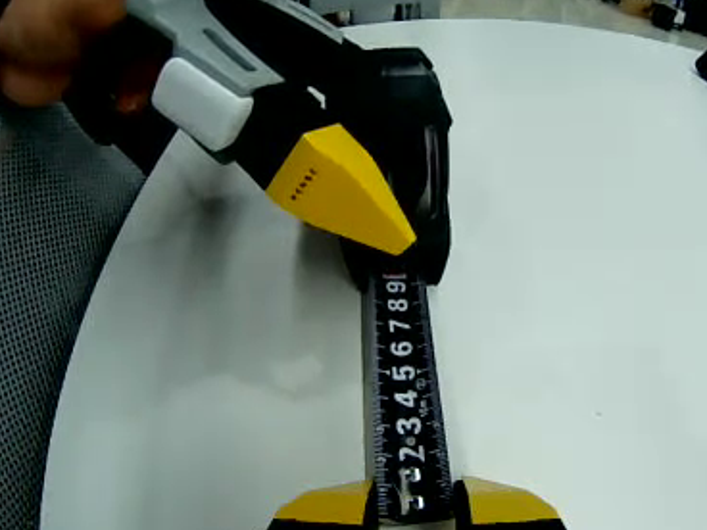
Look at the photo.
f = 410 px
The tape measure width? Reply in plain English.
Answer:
The width across the tape measure works out to 0.022 m.
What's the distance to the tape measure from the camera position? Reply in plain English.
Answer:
The camera's distance to the tape measure comes out to 0.114 m.
